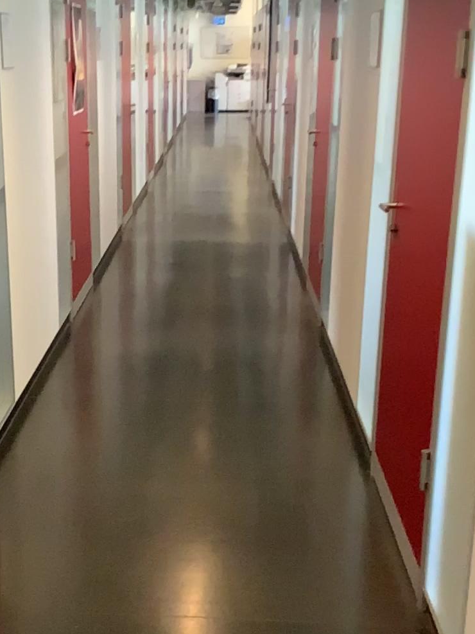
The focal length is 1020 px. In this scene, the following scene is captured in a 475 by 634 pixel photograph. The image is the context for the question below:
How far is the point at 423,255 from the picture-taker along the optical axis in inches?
132

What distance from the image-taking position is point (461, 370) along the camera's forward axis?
2620 millimetres

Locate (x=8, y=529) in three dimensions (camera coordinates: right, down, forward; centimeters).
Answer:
(-77, 72, 338)

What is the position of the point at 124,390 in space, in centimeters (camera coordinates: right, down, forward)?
(-53, 34, 478)

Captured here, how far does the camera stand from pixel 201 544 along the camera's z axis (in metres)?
3.34

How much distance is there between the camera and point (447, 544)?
270 centimetres

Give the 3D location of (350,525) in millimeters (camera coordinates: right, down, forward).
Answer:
(387, 713, 3520)

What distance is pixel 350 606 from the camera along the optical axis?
2.99 metres

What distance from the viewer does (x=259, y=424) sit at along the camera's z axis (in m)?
4.42

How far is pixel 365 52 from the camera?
4.44 m

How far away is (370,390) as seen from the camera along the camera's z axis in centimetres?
410

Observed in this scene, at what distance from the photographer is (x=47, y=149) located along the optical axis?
16.1ft
